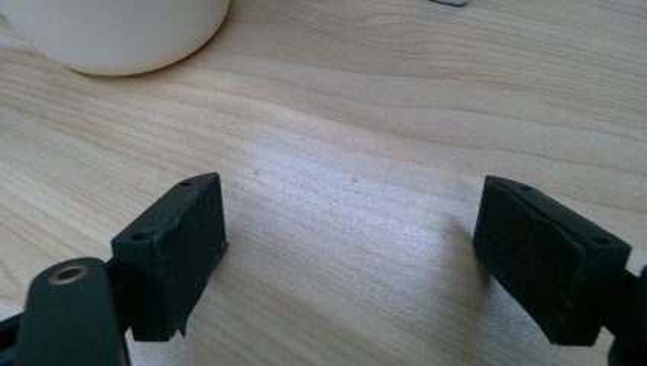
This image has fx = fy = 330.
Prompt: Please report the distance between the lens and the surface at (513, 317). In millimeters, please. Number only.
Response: 94

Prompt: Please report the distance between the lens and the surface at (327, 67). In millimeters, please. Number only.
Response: 137

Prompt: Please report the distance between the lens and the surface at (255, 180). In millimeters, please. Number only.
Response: 113

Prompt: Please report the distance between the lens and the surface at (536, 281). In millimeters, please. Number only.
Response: 71

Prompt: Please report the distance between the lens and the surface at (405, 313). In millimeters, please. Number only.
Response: 94

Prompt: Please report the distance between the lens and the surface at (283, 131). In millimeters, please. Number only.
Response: 122

